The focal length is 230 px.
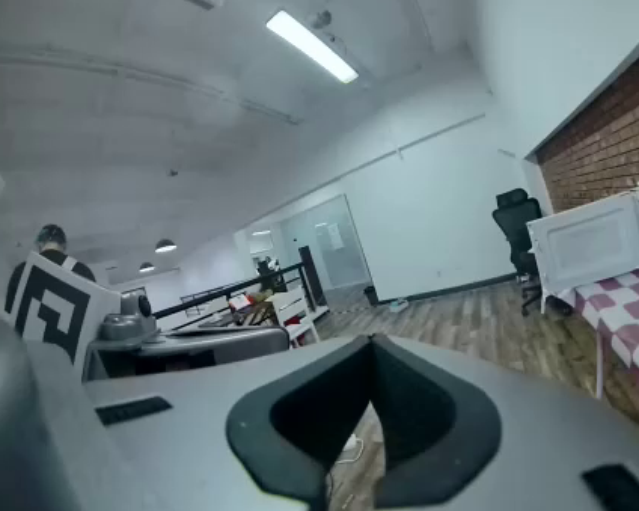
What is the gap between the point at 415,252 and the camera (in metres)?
2.891

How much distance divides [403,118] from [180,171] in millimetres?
4220

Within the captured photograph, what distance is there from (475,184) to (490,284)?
129.0cm

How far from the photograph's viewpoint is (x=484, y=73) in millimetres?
1717

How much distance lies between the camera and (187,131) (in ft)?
10.258

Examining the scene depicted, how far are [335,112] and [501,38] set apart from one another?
263.0 centimetres

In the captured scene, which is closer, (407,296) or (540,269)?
(540,269)

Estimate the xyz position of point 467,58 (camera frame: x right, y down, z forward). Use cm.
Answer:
(178.9, -255.4, 185.8)

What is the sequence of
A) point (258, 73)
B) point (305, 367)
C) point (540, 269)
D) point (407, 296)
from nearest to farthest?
point (305, 367), point (540, 269), point (258, 73), point (407, 296)

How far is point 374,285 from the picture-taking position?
133.45 inches

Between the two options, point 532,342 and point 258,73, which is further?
point 258,73

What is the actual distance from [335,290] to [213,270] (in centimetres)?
265.7

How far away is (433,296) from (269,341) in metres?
3.152

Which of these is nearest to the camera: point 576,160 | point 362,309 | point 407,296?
point 576,160

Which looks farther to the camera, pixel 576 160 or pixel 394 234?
pixel 394 234

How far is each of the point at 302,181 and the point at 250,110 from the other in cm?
140.3

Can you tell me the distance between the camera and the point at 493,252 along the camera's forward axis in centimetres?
224.9

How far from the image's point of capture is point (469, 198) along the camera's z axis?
2308 mm

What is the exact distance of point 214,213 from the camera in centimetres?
536.1

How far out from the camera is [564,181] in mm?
1158

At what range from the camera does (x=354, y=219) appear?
3386mm

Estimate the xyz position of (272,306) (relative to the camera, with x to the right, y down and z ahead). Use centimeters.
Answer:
(-54.5, 58.2, 265.4)

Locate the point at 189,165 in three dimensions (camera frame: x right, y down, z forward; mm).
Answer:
(-2644, -1684, 4192)
